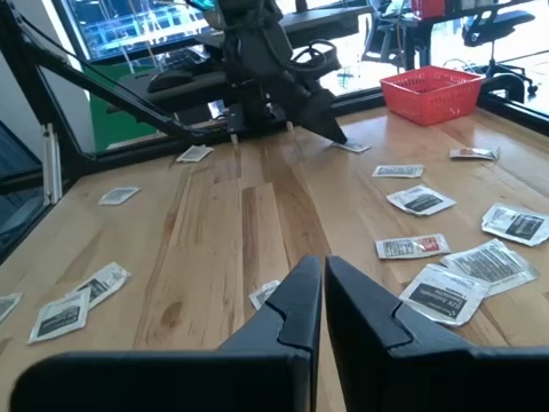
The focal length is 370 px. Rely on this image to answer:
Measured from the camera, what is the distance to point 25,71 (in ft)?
2.051

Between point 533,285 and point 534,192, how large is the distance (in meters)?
0.142

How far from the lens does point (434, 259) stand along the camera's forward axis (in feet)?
1.037

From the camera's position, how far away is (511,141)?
1.553 ft

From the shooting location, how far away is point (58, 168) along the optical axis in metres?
0.666

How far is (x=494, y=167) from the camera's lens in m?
0.424

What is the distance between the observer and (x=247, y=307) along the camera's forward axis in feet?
1.043

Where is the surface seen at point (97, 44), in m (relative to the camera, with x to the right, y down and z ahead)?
(-1.542, -1.417, 3.301)

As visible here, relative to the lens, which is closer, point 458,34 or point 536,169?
point 536,169

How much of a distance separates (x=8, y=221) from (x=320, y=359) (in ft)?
10.077

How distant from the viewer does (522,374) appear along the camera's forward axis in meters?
0.034

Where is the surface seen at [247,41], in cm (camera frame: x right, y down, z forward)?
(-3.5, -21.6, 48.9)

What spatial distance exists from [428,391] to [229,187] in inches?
19.93

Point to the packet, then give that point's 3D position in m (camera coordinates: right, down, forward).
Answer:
(350, 145), at (0.119, -0.094, 0.574)

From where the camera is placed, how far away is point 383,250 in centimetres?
34.2

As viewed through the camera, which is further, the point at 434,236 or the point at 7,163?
the point at 7,163

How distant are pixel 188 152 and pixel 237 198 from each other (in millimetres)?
247

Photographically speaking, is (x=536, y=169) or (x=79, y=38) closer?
(x=536, y=169)
